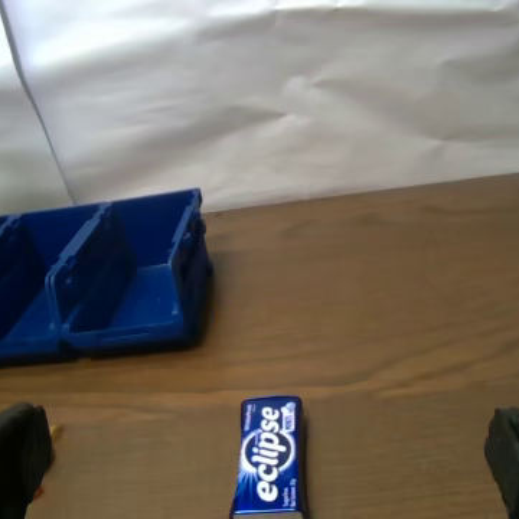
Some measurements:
To aim the TCP right at the blue pack seen at (270, 492), is that up or down in the image?
Answer: down
Sideways distance, fingertips to the blue pack seen at (270, 492)? Answer in millimetres. Roughly is fine. Positive means left.
Answer: 3
Determine the axial distance between the fingertips and the blue tray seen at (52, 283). Answer in millimetres. Roughly is fine.
Answer: 233
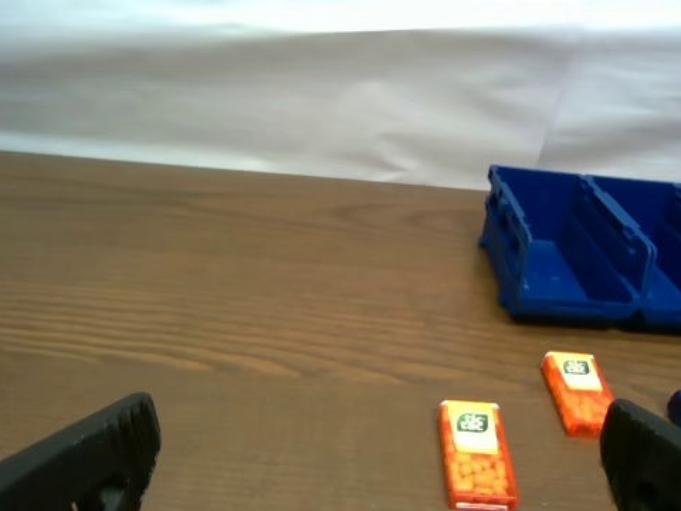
To aim the TCP right at the orange box seen at (475, 452), is that up or down in the image?
Answer: down
Sideways distance, fingertips to the orange box seen at (475, 452)? Answer in millimetres. Roughly is fine. Positive means left.
Answer: -54
Determine the axial distance between the fingertips and the orange box seen at (475, 452). Answer in millimetres. Roughly is fine.
Answer: 120
